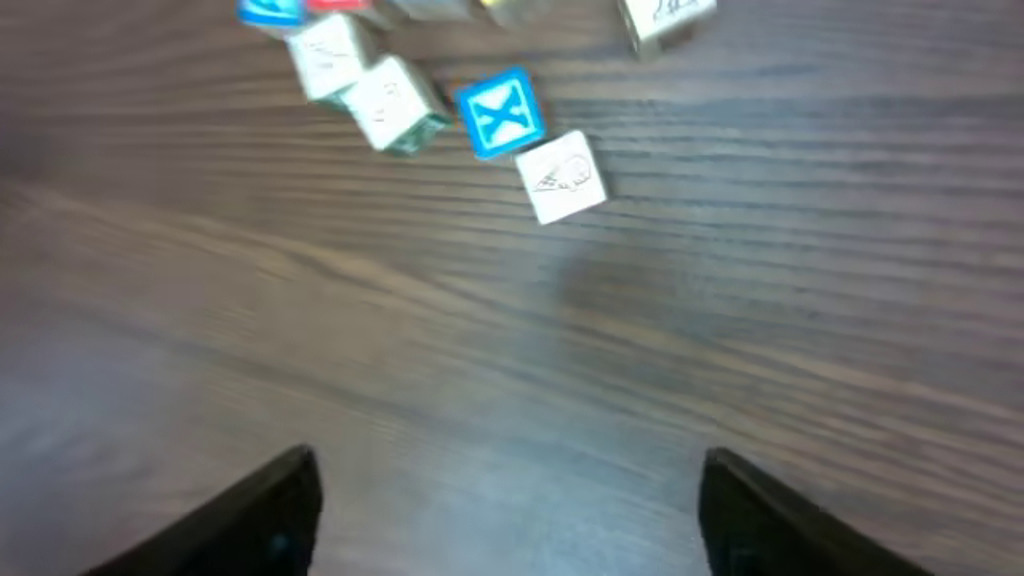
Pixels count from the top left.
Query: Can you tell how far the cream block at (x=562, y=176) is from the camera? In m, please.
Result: I'd estimate 0.208 m.
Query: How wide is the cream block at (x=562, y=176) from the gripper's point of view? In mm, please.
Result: Maybe 30 mm.
